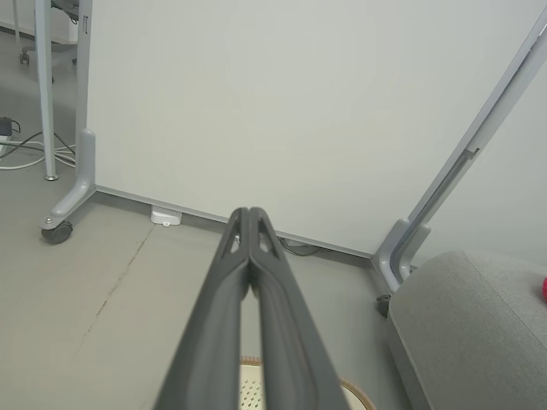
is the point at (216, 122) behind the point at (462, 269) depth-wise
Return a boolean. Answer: True
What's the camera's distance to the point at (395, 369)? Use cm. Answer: 70.4 centimeters.
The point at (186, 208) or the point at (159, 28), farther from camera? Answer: The point at (186, 208).
